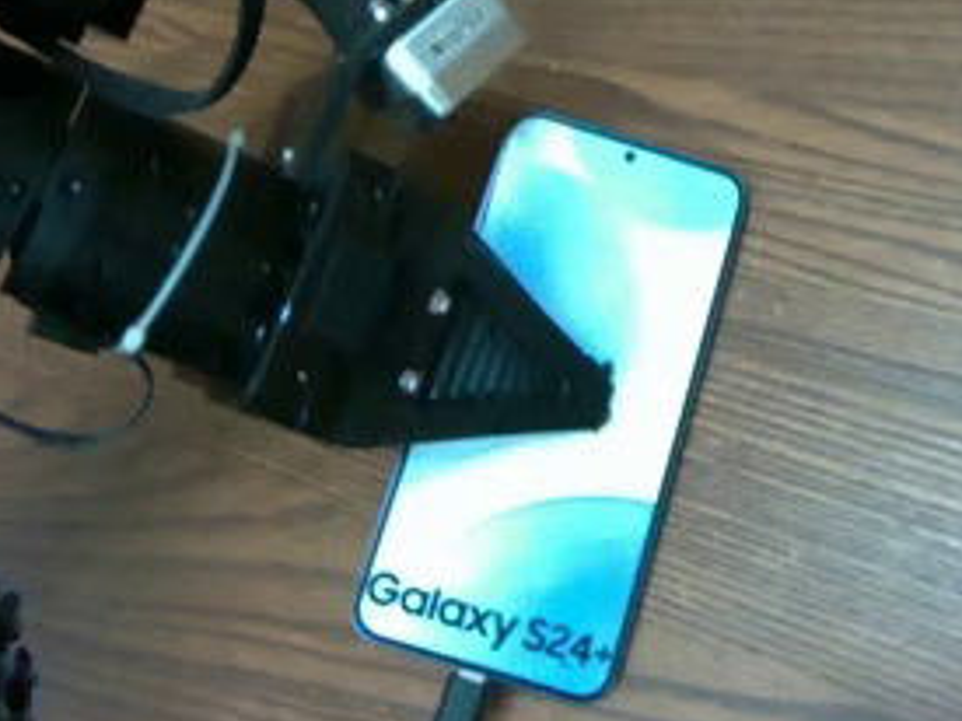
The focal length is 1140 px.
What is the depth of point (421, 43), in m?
0.304
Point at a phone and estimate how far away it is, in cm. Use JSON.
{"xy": [505, 579], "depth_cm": 32.9}
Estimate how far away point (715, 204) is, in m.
0.348
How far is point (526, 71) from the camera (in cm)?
39.6
